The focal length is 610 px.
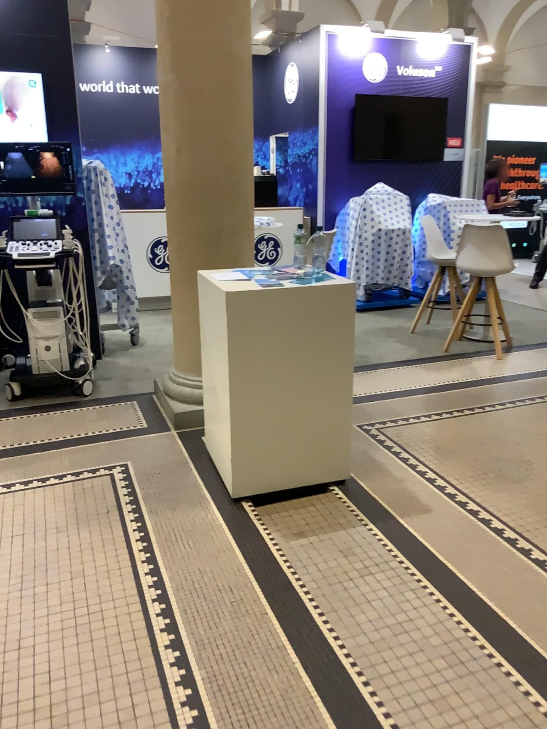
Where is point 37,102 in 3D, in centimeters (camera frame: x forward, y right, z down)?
(430, -167, -180)

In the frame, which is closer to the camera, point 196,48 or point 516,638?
point 516,638

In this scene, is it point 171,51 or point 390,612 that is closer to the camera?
point 390,612

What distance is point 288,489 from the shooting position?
2.88m

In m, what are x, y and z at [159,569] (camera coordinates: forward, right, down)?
(2.30, -0.43, 0.81)

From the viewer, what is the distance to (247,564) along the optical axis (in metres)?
2.34

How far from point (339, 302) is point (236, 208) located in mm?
1180

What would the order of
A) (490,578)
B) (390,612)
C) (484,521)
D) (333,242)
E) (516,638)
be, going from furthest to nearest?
(333,242) → (484,521) → (490,578) → (390,612) → (516,638)

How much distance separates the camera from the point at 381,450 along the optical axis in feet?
10.9

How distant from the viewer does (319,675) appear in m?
1.81

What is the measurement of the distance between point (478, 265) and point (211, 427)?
2.85 meters

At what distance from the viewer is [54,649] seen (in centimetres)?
192

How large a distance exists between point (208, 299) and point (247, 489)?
910mm

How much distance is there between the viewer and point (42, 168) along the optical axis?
4016mm

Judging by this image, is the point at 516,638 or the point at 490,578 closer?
the point at 516,638

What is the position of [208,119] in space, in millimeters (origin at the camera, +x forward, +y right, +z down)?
(3316, -352, -1296)

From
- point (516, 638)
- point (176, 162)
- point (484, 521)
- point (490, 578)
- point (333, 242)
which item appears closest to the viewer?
point (516, 638)

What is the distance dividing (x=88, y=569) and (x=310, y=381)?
120 cm

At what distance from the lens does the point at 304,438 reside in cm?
282

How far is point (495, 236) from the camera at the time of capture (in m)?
4.83

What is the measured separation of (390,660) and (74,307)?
10.2ft

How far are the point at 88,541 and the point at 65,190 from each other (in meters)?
2.59

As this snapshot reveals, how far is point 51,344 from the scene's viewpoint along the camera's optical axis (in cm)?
430
